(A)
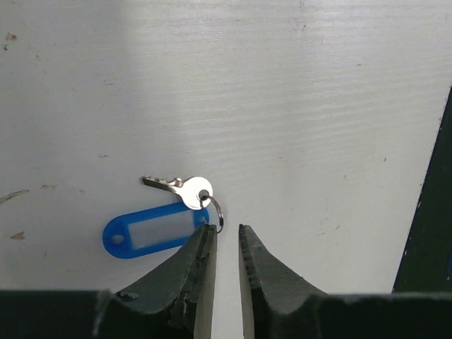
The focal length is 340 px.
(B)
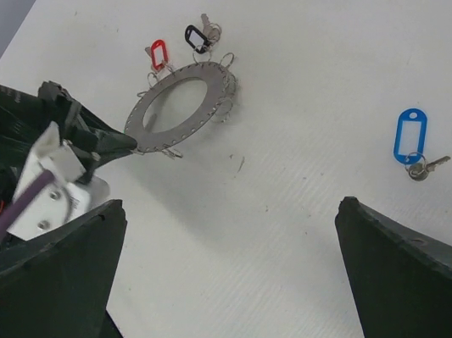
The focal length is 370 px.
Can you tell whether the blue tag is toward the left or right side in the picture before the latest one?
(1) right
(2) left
2
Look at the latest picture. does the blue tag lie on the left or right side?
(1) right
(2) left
1
